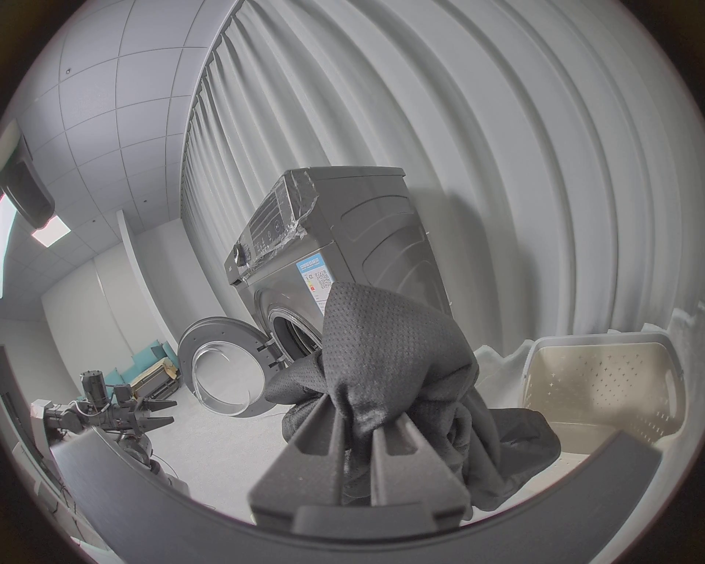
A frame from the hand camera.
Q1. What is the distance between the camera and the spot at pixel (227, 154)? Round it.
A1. 47 inches

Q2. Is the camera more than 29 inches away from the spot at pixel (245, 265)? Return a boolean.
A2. False

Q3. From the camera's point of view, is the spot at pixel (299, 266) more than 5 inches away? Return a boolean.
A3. True

